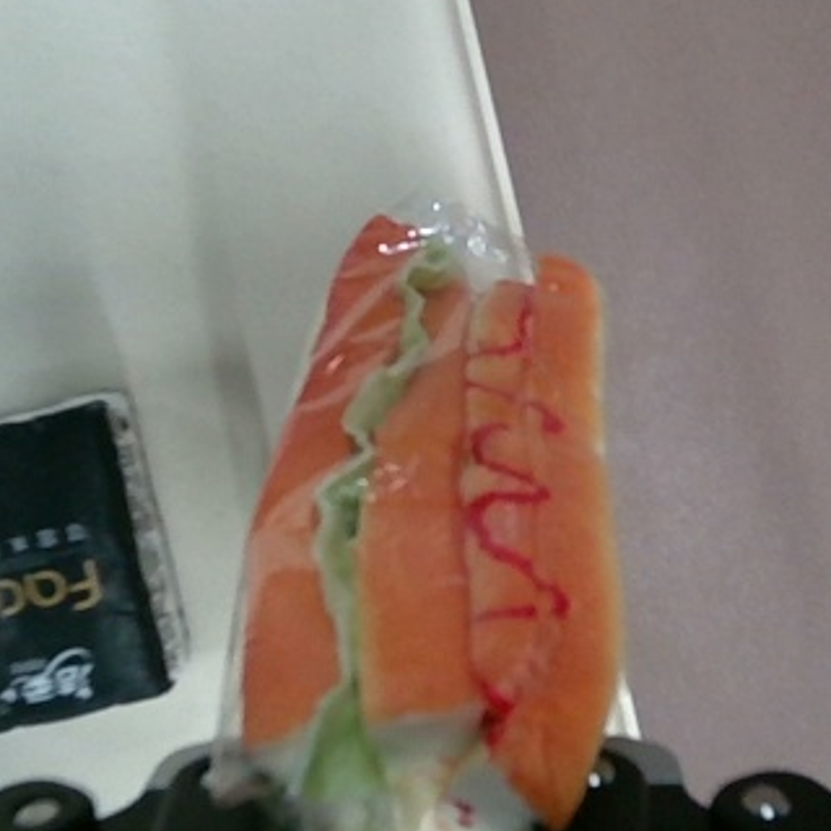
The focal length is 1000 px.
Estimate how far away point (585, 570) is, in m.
0.116
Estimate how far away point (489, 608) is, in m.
0.110
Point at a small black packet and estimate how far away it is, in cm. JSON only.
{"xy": [32, 533], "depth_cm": 23.2}
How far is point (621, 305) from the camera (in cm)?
26.7
